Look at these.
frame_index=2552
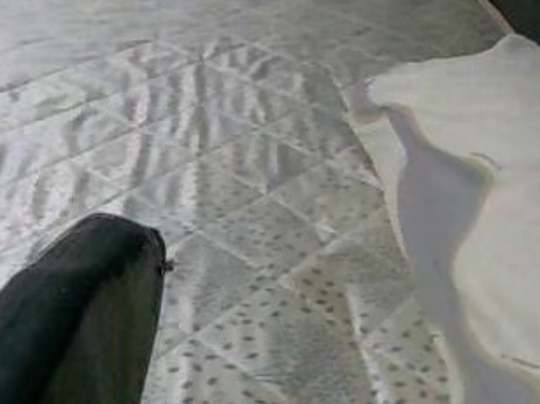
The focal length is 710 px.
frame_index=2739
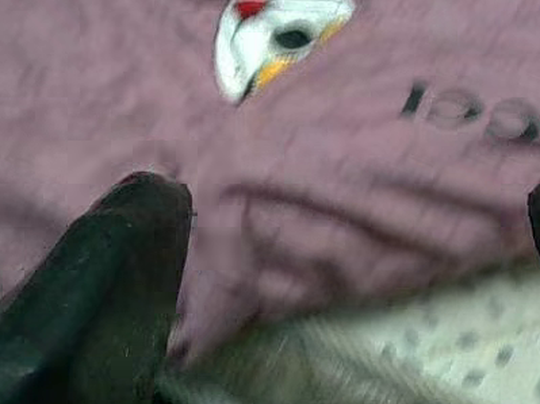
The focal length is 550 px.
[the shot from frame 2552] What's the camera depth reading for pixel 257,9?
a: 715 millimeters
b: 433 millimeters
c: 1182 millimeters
c
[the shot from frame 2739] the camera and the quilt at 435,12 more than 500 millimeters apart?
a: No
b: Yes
a
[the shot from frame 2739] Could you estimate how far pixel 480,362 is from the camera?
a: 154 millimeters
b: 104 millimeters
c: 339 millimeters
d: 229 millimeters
d
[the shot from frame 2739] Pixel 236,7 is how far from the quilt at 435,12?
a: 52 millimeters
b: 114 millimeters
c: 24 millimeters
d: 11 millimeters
b
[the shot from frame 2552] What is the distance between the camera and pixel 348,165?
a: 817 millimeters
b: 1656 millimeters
a
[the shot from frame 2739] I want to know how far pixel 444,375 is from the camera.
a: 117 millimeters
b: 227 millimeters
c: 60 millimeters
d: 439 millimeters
b
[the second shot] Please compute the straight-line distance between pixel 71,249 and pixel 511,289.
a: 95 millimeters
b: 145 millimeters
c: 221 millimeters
c
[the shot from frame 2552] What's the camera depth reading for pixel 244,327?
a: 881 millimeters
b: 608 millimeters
b
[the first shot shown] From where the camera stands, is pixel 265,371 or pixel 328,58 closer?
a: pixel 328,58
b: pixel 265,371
b
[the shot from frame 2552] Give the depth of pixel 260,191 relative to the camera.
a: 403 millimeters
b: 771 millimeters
b
